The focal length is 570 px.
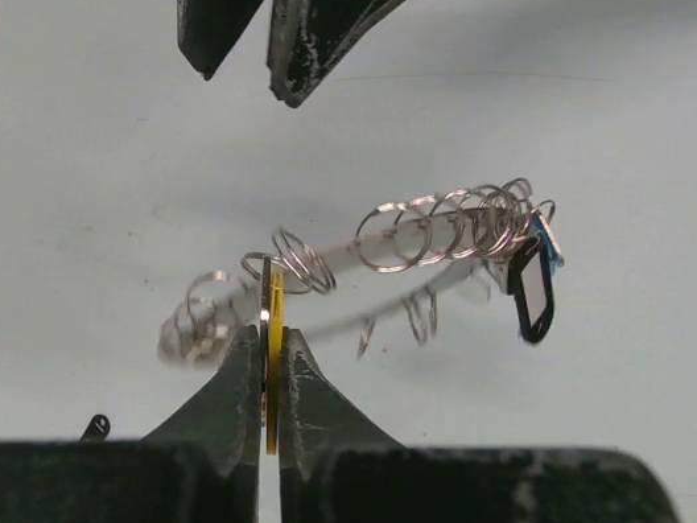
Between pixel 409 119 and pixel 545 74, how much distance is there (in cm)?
9.1

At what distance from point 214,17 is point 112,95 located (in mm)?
415

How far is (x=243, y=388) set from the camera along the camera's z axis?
97mm

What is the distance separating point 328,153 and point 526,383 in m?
0.21

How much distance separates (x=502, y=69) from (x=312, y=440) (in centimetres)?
37.1

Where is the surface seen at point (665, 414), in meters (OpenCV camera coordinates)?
(0.183, 0.089, 0.353)

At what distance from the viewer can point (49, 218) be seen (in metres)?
0.53

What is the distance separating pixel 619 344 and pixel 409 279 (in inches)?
5.27

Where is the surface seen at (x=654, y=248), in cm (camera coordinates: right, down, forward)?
(18.1, -0.7, 36.2)

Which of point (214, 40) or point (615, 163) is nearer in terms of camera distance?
point (214, 40)

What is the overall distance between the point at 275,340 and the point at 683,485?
0.32 m

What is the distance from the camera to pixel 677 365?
0.35 m

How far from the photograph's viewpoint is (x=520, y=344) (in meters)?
0.38

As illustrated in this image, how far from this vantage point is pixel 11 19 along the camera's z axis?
1.864ft

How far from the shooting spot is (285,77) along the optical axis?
13.5 centimetres

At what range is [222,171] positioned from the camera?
1.531 ft

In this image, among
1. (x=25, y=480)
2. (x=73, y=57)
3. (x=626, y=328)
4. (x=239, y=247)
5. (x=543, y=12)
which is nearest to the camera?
(x=25, y=480)

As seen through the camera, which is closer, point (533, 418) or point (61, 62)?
point (533, 418)

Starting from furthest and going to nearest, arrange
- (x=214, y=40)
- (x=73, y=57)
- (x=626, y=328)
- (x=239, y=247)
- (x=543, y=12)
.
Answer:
(x=73, y=57), (x=239, y=247), (x=543, y=12), (x=626, y=328), (x=214, y=40)

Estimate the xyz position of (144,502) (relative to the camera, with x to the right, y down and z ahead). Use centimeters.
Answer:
(-1.2, 1.4, 3.1)

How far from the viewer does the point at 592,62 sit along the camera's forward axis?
1.247 ft

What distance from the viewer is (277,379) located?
106mm

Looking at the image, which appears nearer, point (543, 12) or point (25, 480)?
point (25, 480)
